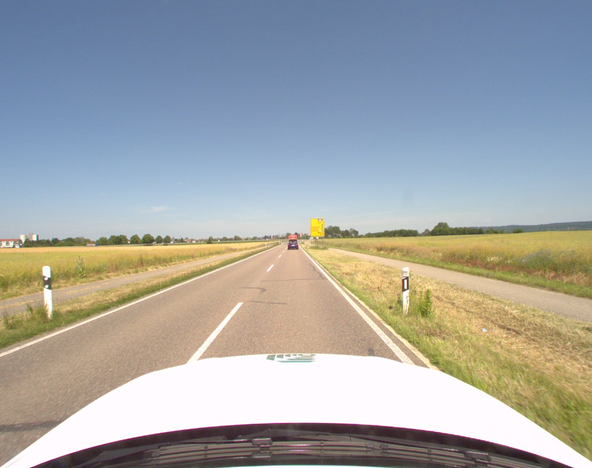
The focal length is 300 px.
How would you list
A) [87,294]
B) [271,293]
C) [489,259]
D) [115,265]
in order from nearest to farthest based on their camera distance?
[271,293] → [87,294] → [489,259] → [115,265]

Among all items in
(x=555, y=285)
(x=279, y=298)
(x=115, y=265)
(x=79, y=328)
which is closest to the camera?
(x=79, y=328)

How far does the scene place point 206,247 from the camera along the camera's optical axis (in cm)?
4595

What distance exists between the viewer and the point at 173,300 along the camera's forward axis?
789cm

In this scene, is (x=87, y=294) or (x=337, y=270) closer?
(x=87, y=294)

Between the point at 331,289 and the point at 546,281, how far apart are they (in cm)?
753

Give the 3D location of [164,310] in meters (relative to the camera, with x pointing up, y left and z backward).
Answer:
(-1.71, 2.98, -6.67)

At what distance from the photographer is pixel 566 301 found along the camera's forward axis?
26.7 feet

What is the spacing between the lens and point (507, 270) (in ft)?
45.9

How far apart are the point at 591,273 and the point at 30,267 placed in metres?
22.0

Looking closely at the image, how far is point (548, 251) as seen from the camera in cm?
1324

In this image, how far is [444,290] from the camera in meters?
9.30

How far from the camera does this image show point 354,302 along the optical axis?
732 centimetres

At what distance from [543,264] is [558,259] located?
2.84 feet

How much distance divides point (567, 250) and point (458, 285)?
586 centimetres

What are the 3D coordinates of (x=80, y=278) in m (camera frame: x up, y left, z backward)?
(-2.28, 11.23, -15.34)

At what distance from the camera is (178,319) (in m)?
6.01

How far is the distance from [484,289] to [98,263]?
1953 centimetres

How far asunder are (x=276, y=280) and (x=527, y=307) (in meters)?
7.48

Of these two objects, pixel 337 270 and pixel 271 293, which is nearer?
pixel 271 293

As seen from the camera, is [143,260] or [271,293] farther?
[143,260]

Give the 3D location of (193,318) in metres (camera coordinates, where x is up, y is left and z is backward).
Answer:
(-1.69, 2.09, -6.04)

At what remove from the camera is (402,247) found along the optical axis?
98.6 feet
